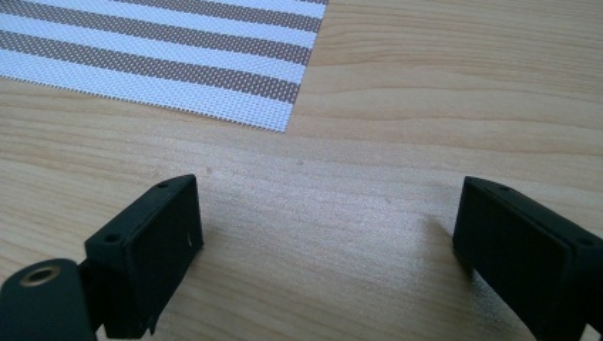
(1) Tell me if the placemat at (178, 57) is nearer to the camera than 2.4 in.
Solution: No
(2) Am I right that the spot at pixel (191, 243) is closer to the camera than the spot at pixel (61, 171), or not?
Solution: Yes
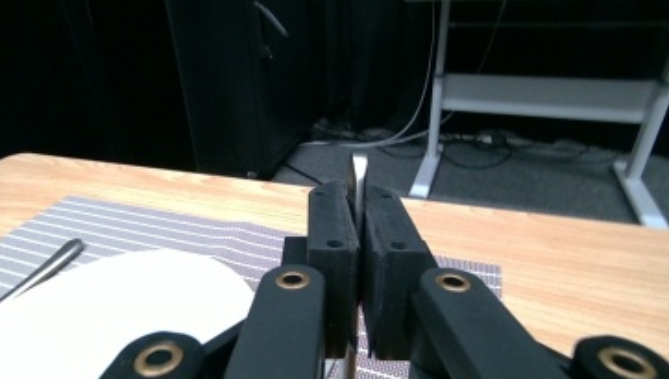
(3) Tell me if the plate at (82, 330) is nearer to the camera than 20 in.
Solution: Yes
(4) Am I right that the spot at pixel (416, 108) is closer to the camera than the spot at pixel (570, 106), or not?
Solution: No
